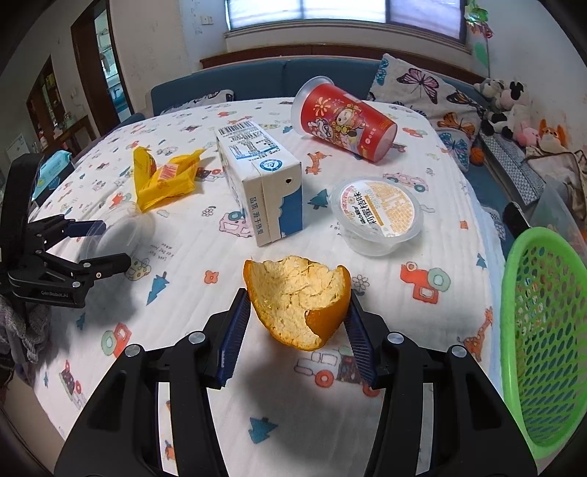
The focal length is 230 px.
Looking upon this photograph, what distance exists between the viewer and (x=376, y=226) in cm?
15.1

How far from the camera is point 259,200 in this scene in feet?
0.478

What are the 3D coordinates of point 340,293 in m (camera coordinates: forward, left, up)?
(0.105, -0.021, -0.027)

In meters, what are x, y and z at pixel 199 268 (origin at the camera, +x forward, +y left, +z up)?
(0.169, 0.077, -0.026)

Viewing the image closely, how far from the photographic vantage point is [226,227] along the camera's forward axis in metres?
0.196

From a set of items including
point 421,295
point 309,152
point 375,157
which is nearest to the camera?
point 421,295

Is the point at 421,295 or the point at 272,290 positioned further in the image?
the point at 421,295

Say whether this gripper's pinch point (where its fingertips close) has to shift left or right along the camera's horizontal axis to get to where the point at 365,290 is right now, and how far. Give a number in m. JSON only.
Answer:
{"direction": "right", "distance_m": 0.047}

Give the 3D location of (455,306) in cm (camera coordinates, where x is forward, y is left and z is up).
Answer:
(12.8, -11.6, -5.1)

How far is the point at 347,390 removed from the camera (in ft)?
0.347

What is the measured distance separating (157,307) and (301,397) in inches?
4.85

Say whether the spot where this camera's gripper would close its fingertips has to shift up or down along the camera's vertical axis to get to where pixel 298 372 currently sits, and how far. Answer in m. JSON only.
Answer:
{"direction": "down", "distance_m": 0.044}

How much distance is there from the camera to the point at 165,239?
0.631 feet

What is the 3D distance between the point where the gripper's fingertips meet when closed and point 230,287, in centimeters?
5.6

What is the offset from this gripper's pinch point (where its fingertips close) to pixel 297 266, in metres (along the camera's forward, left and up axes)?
(-0.004, 0.000, 0.020)

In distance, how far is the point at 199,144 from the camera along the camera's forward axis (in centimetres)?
32.5

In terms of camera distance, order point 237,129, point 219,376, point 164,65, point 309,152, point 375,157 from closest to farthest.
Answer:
point 219,376 → point 237,129 → point 375,157 → point 309,152 → point 164,65

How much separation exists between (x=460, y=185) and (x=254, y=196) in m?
0.243

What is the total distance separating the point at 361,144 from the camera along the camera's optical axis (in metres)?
0.230

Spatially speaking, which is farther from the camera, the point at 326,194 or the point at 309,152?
the point at 309,152

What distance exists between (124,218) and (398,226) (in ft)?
0.964

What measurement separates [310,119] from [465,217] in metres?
0.208

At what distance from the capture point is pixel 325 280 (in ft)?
0.372

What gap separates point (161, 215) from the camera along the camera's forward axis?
21.5cm

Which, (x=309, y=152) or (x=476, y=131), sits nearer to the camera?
(x=309, y=152)

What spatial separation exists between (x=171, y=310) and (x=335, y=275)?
123 mm

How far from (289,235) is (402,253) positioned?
92 millimetres
